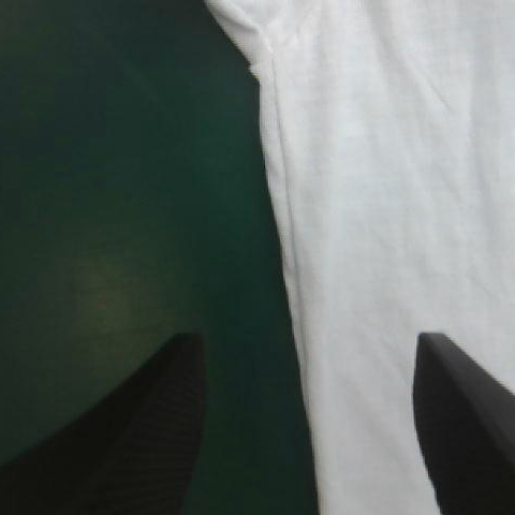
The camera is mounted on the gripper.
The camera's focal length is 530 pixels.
[INFO] the T-shirt at x=458, y=147 side relative to gripper (left/right): Right.
[INFO] the T-shirt at x=458, y=147 z distance from camera: 18.0 cm.
[INFO] the T-shirt at x=458, y=147 vertical offset from gripper line, tool frame: 3.5 cm up.
